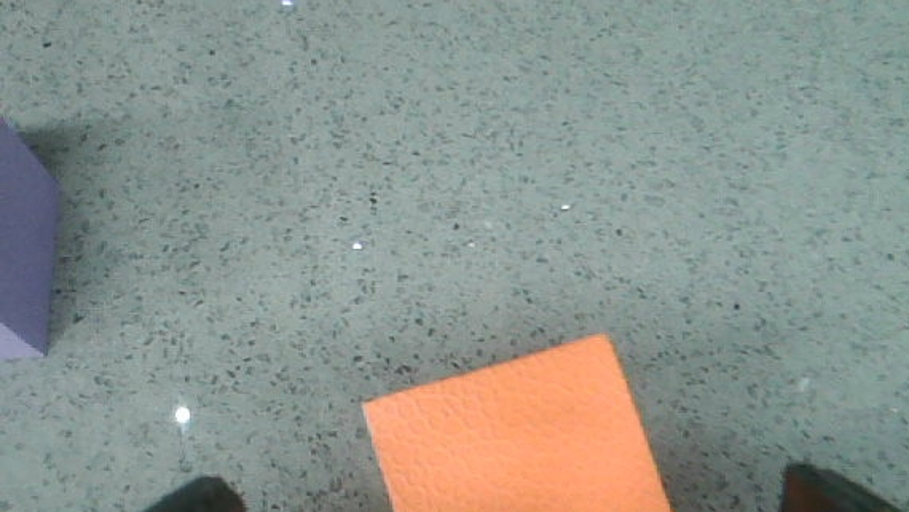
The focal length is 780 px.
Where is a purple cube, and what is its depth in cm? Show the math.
Pixel: (18, 240)
Endpoints: (30, 150), (30, 356)
Apparent span = 356 - 150 = 206 px
Real span ≈ 6.1 cm
Distance from the camera = focal length * real span / apparent span = 780 * 6.1 / 206 = 23.1 cm
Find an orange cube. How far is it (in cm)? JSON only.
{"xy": [527, 503], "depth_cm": 16.9}
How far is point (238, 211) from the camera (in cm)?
25.8
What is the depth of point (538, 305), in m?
0.253
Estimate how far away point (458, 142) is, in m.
0.274
